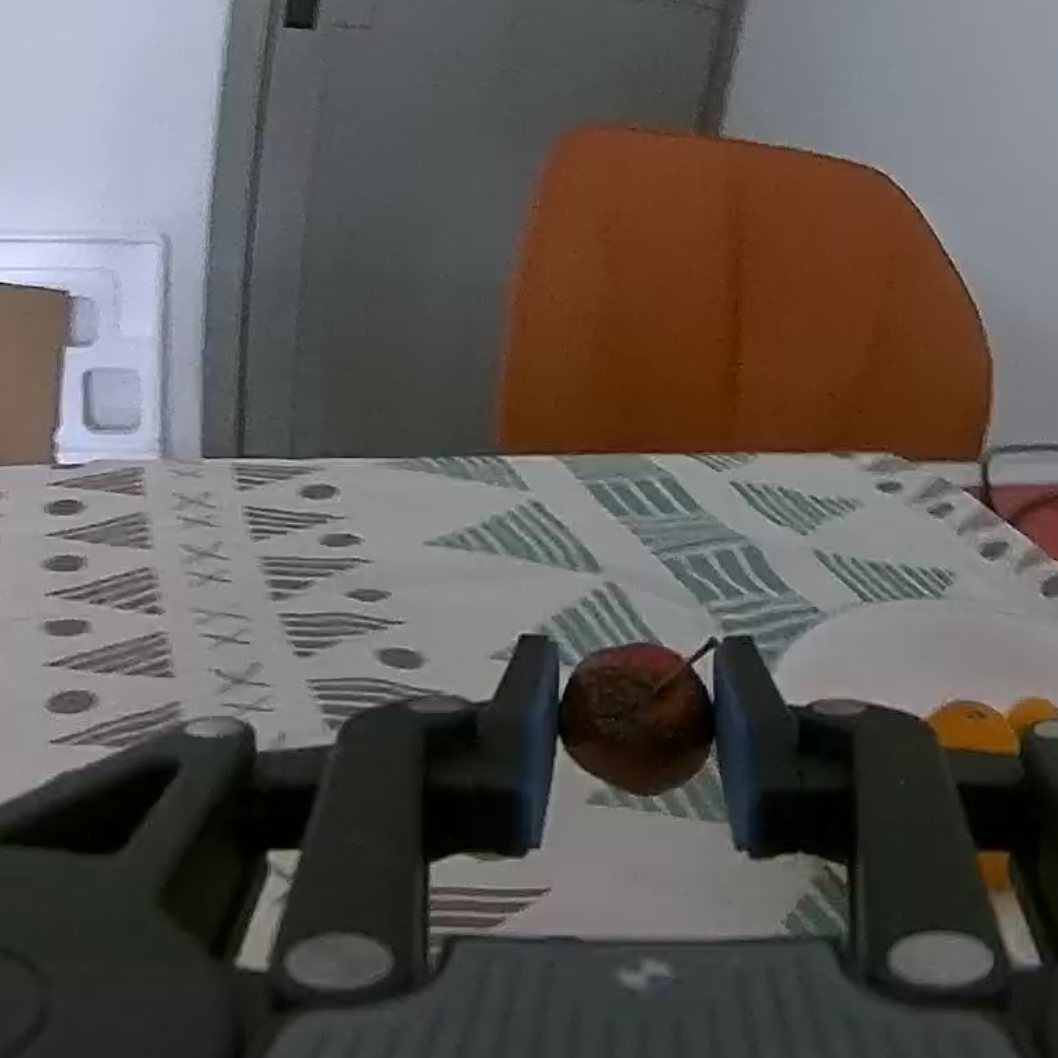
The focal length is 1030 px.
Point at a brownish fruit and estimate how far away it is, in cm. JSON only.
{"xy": [632, 713], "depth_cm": 12.8}
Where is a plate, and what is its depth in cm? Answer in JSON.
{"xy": [915, 657], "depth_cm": 39.9}
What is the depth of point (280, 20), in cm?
146.3
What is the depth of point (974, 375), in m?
0.913
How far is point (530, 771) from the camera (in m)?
0.100
